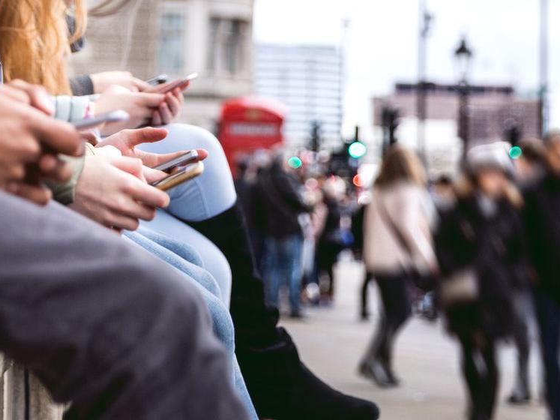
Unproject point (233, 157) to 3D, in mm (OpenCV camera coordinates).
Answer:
(-1093, -1242, 19044)

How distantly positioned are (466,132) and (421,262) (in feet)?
56.1

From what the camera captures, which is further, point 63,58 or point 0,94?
point 63,58

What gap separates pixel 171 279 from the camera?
0.95m

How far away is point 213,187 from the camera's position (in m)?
2.15

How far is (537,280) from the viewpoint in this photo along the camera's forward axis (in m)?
5.45

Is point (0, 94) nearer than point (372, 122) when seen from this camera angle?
Yes

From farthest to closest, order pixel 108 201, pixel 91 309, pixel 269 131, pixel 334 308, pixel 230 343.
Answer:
pixel 269 131
pixel 334 308
pixel 230 343
pixel 108 201
pixel 91 309

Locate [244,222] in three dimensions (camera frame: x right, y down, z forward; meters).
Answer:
(-0.10, 0.03, 2.29)

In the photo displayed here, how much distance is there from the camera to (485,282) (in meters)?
5.83

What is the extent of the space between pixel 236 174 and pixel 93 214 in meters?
13.2

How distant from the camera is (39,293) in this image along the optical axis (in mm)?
856

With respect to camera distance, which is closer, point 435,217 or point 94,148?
point 94,148

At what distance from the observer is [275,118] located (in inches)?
848

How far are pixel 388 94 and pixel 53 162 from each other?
80273 mm

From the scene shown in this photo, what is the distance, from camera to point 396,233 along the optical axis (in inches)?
265

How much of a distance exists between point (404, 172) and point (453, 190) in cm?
42

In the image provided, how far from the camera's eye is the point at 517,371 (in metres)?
5.98

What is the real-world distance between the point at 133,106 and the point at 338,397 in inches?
35.0

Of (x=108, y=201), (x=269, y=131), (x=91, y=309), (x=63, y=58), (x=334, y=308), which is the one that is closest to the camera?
(x=91, y=309)

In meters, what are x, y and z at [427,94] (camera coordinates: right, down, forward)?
(12.65, -9.86, 69.78)

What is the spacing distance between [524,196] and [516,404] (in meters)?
1.56

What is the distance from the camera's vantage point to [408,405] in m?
5.64
